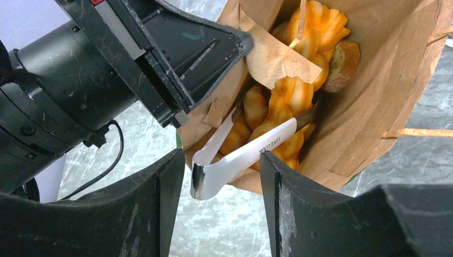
Question: Fingertips: closer than 0.27 m to the brown slice at pixel (x=344, y=61)? Answer yes or no.
Answer: Yes

